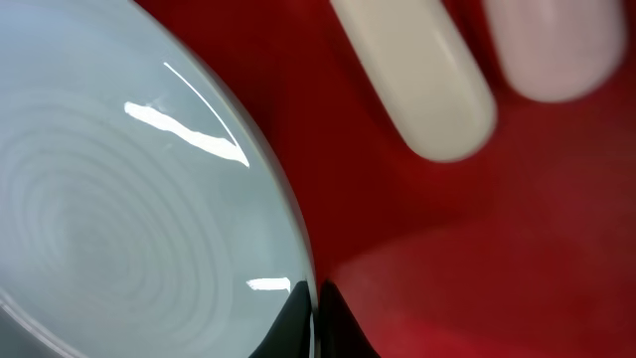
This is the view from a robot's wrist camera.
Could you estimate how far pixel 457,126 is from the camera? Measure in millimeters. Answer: 79 mm.
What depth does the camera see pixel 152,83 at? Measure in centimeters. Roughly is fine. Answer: 10 cm.
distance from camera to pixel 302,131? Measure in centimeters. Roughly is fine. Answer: 9 cm.
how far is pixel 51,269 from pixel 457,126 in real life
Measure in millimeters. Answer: 163 mm.
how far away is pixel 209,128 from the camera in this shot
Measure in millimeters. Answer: 97 mm.
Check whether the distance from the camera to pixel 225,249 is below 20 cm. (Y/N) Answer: Y.
